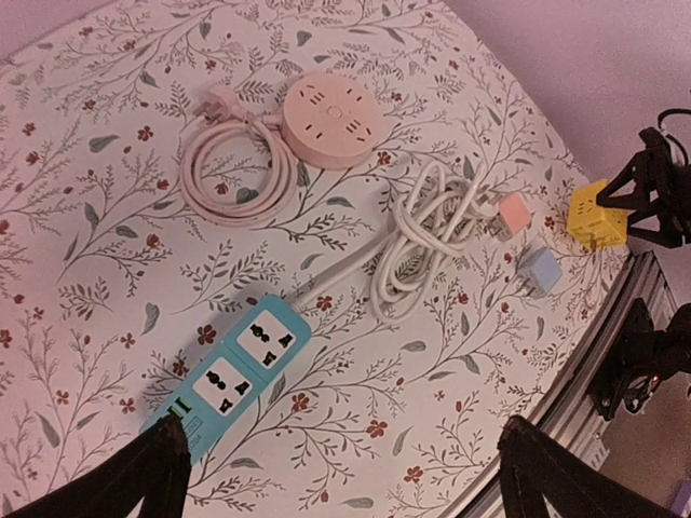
Vertical direction in the photo, the yellow socket cube at column 597, row 215 to the teal power strip: down.
the on-screen vertical direction for getting the pink round socket to the yellow socket cube at column 597, row 215 is down
The correct sideways move for the gripper to avoid the teal power strip is to the right.
To reach the horizontal middle of the picture, the yellow socket cube at column 597, row 215 must slide left.
Relative to the pink round socket, the yellow socket cube at column 597, row 215 is on the right in the image.
